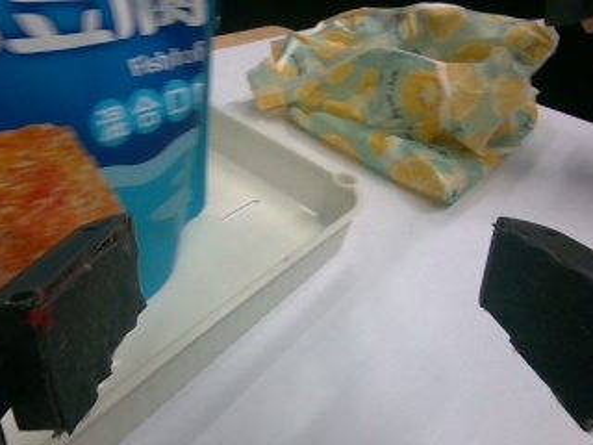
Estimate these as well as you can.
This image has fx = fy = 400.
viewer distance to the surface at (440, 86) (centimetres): 29.8
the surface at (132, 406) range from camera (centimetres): 15.2
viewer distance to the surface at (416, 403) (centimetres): 19.2
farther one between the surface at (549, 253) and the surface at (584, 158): surface at (584, 158)
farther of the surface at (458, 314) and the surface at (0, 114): surface at (458, 314)
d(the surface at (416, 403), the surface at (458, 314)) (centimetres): 6.8
